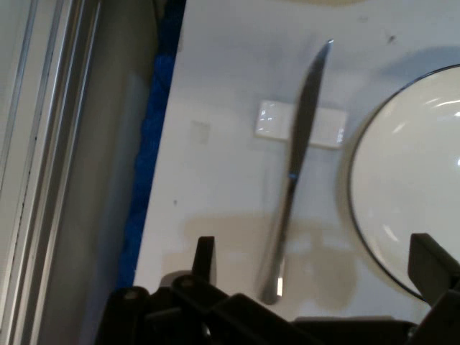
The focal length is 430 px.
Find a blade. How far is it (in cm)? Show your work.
Position in the image: (304, 118)
Endpoints: (290, 176), (321, 49)
Span in pixels = √((321 − 290)² + (176 − 49)²) = 131 px
Physical span ≈ 11.3 cm
Depth = focal length × physical span ÷ span in pixels = 430 × 11.3 ÷ 131 = 37.1 cm
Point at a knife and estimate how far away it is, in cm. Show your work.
Position in the image: (270, 274)
Endpoints: (266, 303), (316, 55)
Span in pixels = √((316 − 266)² + (303 − 55)²) = 253 px
Physical span ≈ 21.8 cm
Depth = focal length × physical span ÷ span in pixels = 430 × 21.8 ÷ 253 = 37.1 cm
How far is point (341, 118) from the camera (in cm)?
35.1
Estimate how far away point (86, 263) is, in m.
0.743
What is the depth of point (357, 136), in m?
0.364
